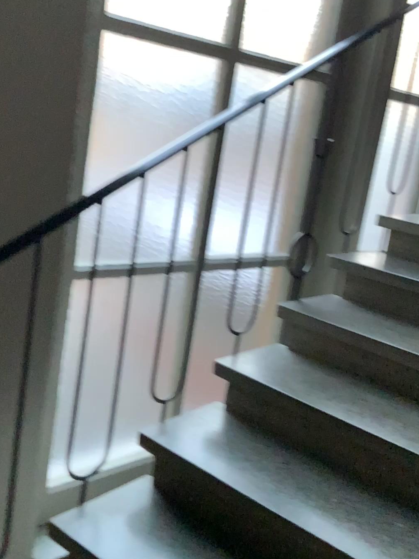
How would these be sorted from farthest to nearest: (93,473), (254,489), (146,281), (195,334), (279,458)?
(195,334), (146,281), (93,473), (279,458), (254,489)

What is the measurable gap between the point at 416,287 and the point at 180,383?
1.05m

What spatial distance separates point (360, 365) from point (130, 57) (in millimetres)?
1277

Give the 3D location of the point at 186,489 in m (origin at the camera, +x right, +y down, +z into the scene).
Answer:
(-0.06, 0.58, 1.89)

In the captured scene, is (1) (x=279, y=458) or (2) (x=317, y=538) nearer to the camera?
(2) (x=317, y=538)

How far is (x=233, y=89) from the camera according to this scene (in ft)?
8.45

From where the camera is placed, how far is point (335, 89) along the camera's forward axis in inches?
114

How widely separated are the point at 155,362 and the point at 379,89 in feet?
5.00

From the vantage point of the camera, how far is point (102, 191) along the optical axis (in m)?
1.74

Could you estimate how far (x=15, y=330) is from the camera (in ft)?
6.32

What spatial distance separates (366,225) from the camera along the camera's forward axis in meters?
2.80

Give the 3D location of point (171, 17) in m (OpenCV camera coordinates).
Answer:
(-0.14, -0.94, 2.33)

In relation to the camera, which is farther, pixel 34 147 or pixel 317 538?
pixel 34 147

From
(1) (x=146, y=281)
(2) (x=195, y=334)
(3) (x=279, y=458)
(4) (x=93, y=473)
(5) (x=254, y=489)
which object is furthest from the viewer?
(2) (x=195, y=334)

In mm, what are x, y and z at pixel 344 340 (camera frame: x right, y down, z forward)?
(444, 199, 2221)

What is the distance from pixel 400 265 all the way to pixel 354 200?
1.30 ft

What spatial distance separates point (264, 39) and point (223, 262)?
0.93 meters

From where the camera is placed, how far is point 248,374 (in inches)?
83.7

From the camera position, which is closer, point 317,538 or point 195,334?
point 317,538

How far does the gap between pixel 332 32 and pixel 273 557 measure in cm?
217

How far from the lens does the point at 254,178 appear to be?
3.13 meters

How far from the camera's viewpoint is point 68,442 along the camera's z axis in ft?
7.60

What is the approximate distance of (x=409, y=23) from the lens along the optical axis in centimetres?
335
